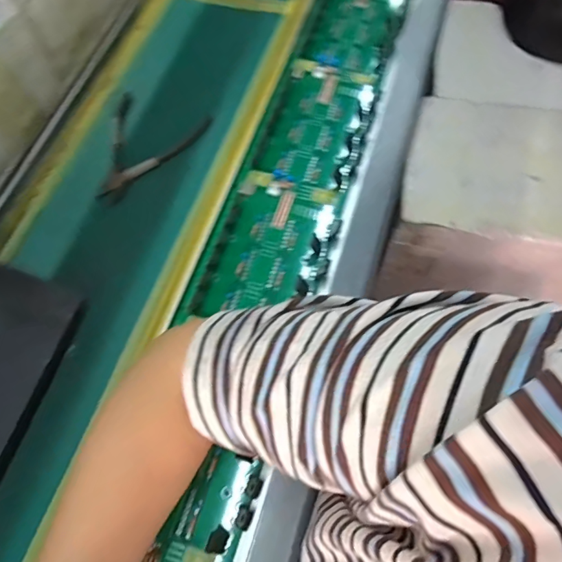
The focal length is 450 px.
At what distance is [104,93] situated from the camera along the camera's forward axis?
21.13 inches

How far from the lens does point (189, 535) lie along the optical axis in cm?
35.9

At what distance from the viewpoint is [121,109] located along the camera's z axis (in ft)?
1.745

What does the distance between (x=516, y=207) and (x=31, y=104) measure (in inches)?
28.93

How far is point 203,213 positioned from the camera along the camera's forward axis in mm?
463

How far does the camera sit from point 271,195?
0.481 m

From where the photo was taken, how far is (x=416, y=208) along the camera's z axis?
724 mm

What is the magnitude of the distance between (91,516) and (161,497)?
4.1 cm

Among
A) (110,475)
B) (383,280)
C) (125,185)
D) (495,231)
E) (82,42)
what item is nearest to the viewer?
(110,475)

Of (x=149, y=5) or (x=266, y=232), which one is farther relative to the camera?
(x=149, y=5)

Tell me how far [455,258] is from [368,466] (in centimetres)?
66.1

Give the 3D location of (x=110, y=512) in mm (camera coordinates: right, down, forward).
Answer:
(-103, 140, 271)

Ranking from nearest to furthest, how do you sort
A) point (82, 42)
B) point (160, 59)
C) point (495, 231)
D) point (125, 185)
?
1. point (125, 185)
2. point (160, 59)
3. point (82, 42)
4. point (495, 231)

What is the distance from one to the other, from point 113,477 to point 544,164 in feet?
2.590

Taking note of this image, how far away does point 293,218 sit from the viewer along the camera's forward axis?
47.3cm

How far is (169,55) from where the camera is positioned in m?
0.554

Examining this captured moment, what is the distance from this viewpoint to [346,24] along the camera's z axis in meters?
0.585

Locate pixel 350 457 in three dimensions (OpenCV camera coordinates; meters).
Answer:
(0.032, 0.080, 0.205)

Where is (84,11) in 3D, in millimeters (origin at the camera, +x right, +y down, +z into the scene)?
(-266, -364, 606)

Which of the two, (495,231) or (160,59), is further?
(495,231)

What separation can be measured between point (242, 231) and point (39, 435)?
25.9cm

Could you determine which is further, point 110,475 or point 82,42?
point 82,42

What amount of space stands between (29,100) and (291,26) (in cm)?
35.1
